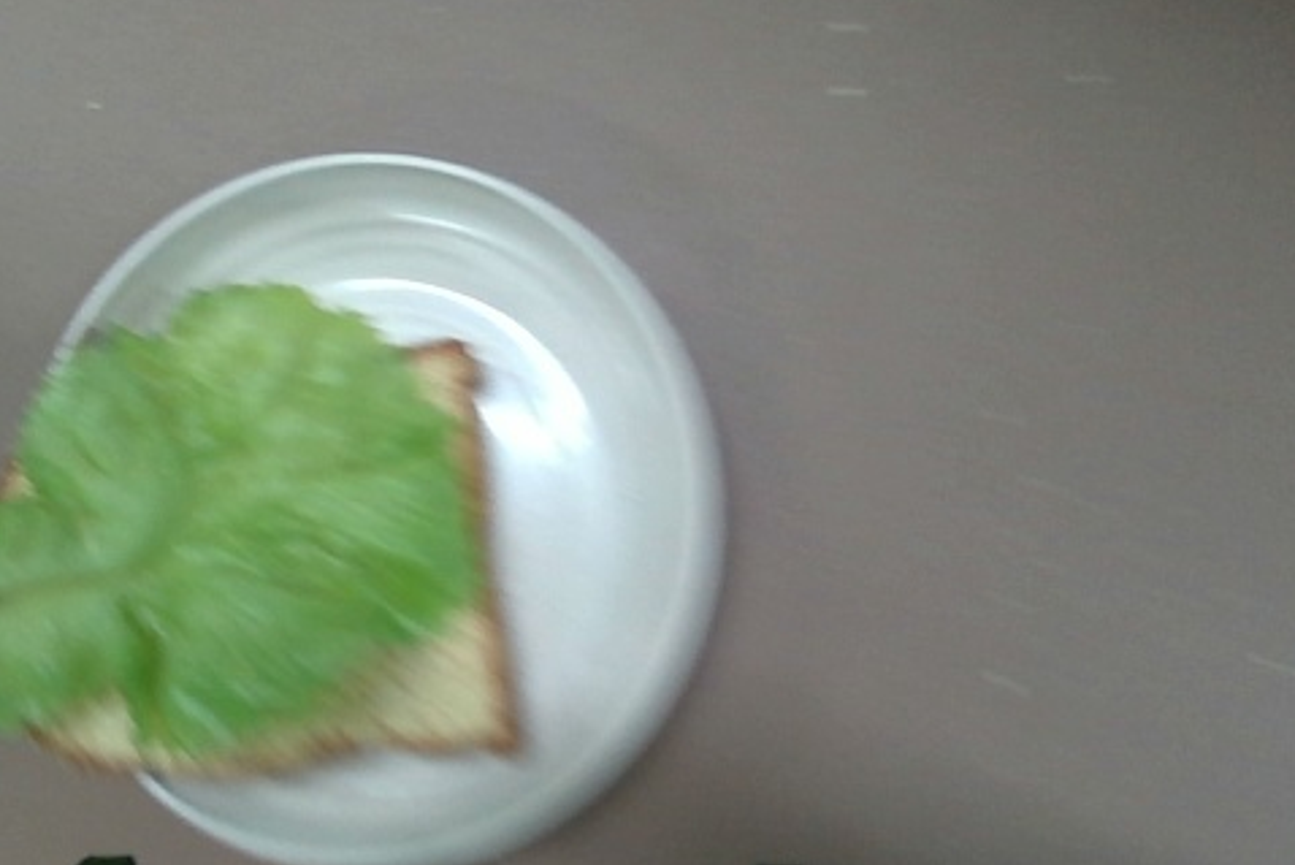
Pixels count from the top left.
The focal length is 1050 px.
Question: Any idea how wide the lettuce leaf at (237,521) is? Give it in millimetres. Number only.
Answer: 146

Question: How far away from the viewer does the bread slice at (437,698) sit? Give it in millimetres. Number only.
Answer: 289

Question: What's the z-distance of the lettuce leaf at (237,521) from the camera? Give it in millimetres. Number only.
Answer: 274

